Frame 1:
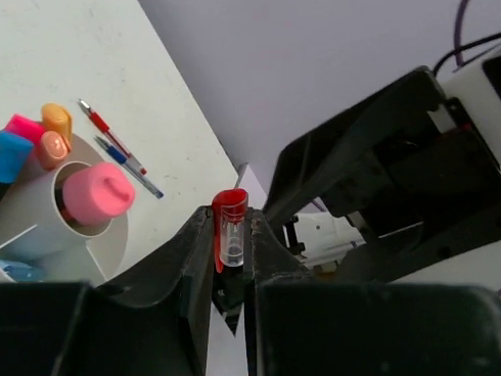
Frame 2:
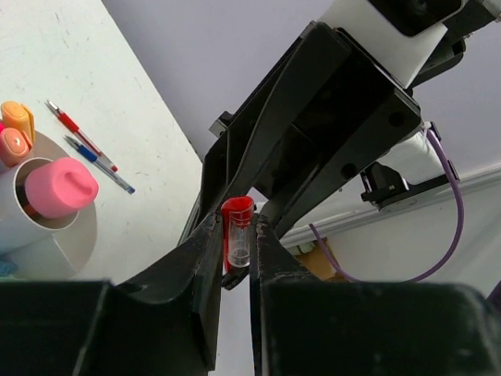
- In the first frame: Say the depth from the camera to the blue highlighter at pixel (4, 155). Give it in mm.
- 272 mm
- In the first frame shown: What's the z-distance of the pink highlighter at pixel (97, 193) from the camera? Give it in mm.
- 283 mm
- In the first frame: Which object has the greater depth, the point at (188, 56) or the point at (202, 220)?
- the point at (188, 56)
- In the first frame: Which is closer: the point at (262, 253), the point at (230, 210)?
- the point at (262, 253)
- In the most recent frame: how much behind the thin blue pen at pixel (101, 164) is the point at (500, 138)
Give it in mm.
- 254 mm
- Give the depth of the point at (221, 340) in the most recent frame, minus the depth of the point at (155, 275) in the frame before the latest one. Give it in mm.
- 598 mm
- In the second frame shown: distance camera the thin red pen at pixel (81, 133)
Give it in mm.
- 517 mm
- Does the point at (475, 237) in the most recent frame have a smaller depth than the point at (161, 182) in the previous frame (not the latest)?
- no
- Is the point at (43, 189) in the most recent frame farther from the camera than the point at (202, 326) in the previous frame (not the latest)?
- yes
